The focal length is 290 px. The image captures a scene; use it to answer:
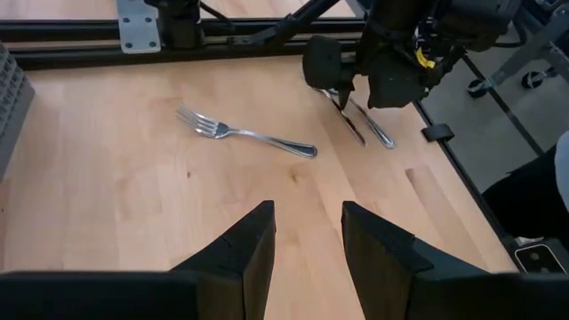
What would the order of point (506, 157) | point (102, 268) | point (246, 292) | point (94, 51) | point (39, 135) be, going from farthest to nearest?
point (506, 157)
point (94, 51)
point (39, 135)
point (102, 268)
point (246, 292)

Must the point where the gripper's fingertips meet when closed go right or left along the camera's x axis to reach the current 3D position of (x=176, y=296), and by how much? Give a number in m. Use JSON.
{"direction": "left", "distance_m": 0.024}

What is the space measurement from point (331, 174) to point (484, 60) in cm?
227.1

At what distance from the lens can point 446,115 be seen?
171.9cm

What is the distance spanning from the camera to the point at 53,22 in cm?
38.1

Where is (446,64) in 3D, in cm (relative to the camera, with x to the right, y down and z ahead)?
(19.0, -11.7, 33.9)

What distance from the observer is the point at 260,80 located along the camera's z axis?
0.445m

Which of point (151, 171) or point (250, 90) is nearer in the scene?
point (151, 171)

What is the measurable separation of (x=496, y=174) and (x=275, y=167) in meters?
1.657

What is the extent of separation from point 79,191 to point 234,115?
20.3cm

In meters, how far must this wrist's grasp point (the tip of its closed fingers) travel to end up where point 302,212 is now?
0.247

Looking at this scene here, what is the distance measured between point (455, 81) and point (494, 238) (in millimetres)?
1835

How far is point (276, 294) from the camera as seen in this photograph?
0.300 metres

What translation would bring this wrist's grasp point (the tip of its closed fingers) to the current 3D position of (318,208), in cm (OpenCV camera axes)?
(3.0, 3.8, 25.1)

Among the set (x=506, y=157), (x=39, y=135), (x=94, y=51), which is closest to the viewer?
(x=39, y=135)

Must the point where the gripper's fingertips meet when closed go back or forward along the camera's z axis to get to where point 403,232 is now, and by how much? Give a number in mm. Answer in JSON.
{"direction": "back", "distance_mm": 33}

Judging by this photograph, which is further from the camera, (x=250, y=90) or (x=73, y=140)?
(x=250, y=90)

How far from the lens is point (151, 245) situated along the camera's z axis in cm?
29.7

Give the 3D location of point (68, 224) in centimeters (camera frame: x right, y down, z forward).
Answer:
(-22.2, 6.3, 29.0)

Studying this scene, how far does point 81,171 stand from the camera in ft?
1.046

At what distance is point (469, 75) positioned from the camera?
196.3 cm

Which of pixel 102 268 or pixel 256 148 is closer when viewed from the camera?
pixel 102 268

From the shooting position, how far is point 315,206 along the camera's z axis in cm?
36.0

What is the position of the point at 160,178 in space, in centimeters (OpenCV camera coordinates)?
(-14.7, 1.8, 33.5)

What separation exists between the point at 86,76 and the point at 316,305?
406mm

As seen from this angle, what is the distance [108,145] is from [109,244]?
121 mm

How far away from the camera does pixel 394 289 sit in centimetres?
7.1
